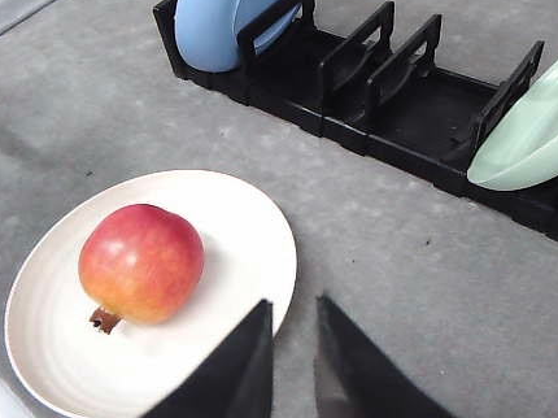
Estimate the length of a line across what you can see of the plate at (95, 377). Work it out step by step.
True size ≈ 20.5 cm
Edges: (15, 369), (277, 206)
Apparent size = √((277 - 15)² + (369 - 206)²) = 309 px
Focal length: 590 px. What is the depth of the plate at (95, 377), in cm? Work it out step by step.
Depth = focal length · true size / apparent size = 590 · 20.5 / 309 = 39.1 cm
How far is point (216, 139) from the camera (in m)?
0.535
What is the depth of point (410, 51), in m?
0.484
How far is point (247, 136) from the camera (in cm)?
53.1
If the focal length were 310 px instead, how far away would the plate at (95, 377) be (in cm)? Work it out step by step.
Depth = focal length · true size / apparent size = 310 · 20.5 / 309 = 20.6 cm
